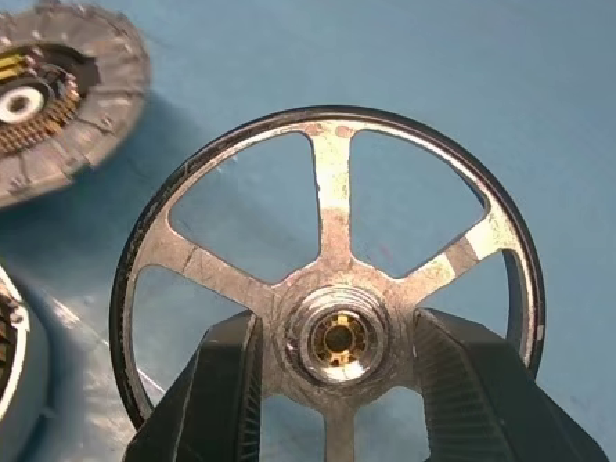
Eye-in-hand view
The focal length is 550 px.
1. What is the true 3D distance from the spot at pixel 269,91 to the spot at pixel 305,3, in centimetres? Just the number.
6.1
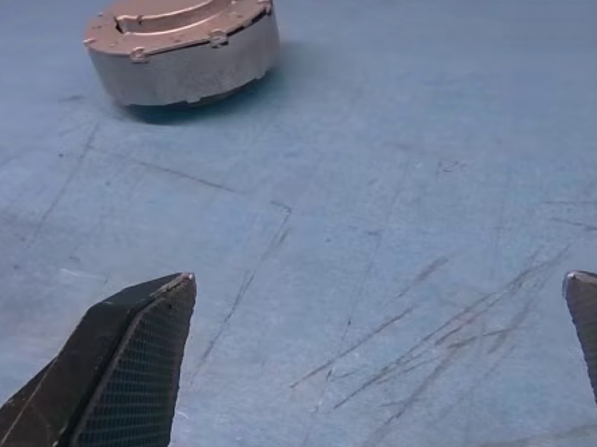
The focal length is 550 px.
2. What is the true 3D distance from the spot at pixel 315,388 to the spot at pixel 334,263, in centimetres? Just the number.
4.8
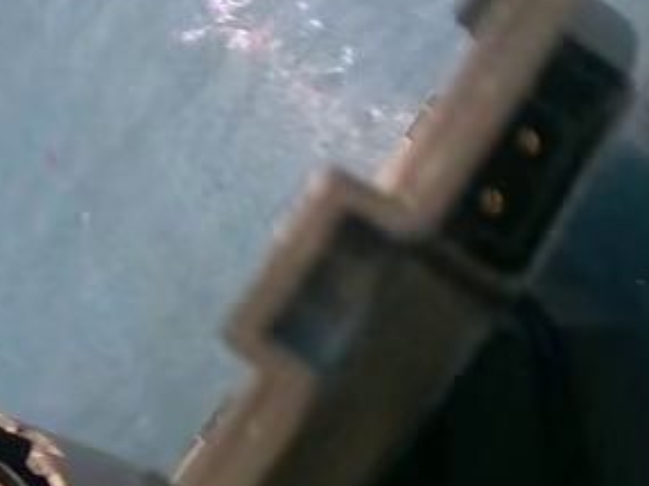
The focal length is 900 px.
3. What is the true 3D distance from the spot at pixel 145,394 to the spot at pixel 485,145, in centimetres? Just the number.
10.9
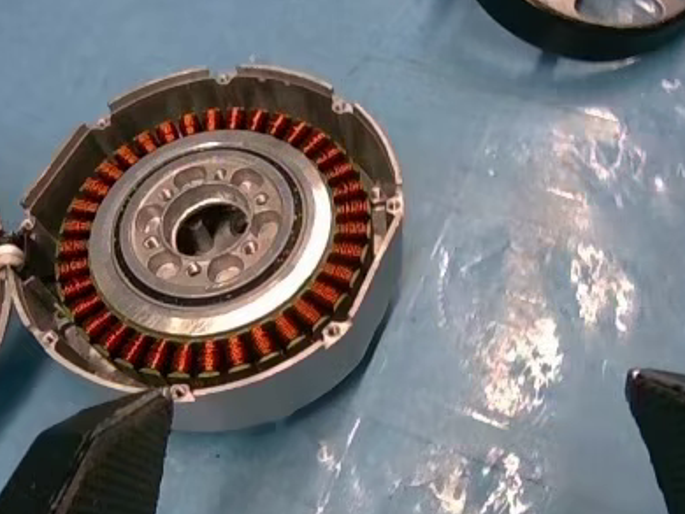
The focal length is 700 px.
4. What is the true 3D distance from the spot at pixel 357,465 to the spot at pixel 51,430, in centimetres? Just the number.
8.9
